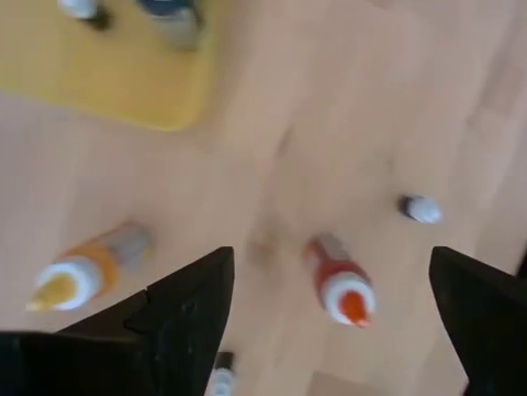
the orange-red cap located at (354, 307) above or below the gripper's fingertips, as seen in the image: below
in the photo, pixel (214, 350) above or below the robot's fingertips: below
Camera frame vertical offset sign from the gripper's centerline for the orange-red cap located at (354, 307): down
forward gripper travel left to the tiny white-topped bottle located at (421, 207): 0.176 metres
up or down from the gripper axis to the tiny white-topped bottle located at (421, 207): down
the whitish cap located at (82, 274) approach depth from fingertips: 0.071 metres
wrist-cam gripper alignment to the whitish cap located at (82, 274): left 0.123 metres, down 0.048 metres
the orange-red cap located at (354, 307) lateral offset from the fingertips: right 0.027 metres
